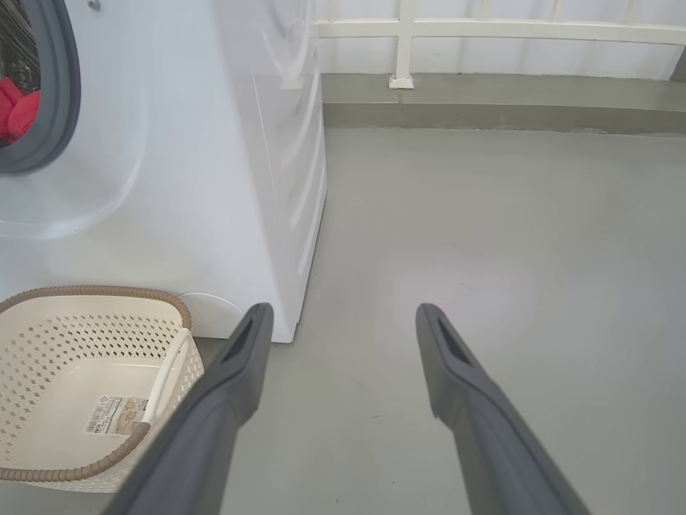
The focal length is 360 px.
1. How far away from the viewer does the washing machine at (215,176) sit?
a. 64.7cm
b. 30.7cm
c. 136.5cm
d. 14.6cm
b
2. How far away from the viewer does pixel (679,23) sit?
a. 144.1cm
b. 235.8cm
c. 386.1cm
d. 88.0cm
d
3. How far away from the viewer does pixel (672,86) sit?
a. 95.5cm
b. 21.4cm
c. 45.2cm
a
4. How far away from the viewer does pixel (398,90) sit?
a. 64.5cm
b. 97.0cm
b
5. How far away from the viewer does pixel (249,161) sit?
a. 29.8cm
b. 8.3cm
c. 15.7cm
a
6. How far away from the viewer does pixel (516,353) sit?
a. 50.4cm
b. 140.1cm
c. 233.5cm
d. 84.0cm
a
